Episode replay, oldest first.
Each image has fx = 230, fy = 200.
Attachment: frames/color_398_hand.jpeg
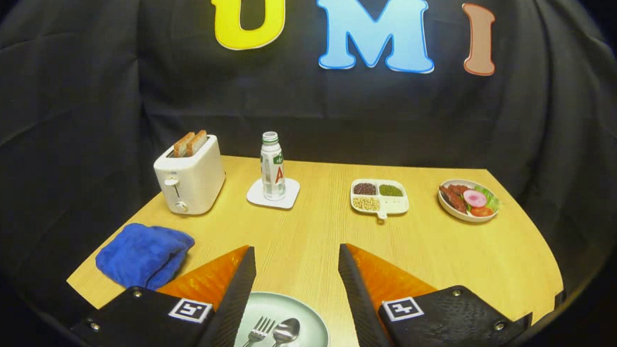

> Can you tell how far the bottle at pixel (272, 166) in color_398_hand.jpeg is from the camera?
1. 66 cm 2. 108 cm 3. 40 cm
1. 66 cm
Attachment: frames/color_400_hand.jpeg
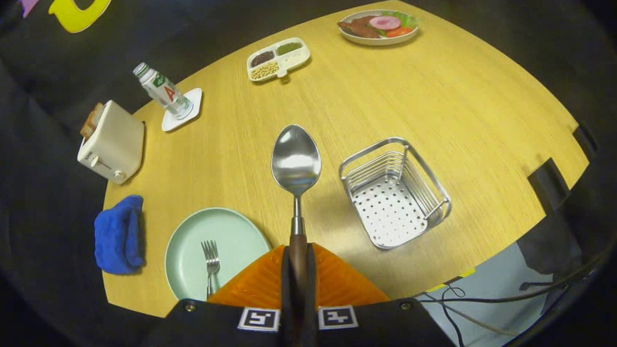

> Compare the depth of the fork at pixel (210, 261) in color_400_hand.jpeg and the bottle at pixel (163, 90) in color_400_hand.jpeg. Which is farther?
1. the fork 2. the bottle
2. the bottle
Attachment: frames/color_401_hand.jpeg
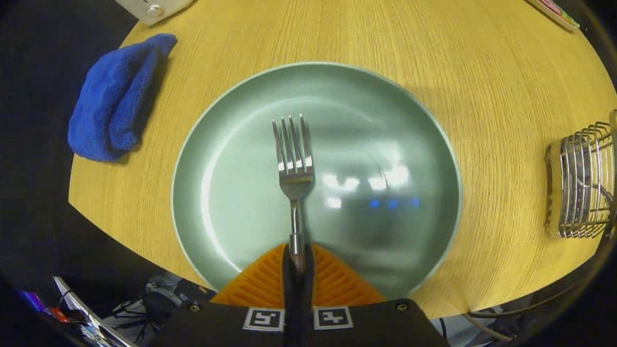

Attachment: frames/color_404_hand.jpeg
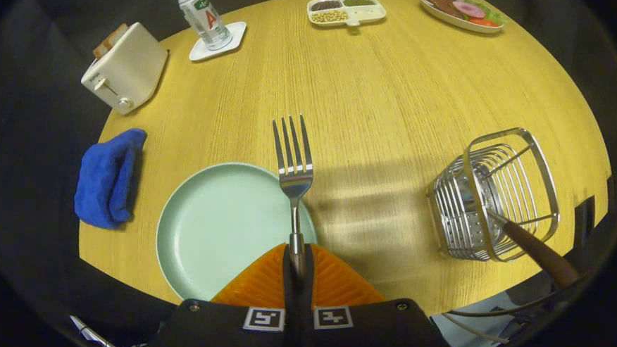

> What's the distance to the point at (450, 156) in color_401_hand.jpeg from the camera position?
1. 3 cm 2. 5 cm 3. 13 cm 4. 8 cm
3. 13 cm
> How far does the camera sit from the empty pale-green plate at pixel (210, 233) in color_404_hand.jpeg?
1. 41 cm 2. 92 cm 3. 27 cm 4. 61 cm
3. 27 cm
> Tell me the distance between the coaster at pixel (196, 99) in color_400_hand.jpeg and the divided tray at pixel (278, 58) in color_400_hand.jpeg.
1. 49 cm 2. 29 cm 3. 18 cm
2. 29 cm
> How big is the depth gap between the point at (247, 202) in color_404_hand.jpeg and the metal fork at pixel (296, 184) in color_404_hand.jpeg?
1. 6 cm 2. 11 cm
2. 11 cm
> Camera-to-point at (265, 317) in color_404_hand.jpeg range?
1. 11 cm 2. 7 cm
2. 7 cm
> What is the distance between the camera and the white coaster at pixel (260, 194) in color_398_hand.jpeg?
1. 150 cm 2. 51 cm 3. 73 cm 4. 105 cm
3. 73 cm
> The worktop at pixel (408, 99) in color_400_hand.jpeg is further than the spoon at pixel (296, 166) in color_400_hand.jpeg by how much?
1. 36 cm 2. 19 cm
2. 19 cm
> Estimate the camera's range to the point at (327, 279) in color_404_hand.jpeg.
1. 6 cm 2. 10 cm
2. 10 cm
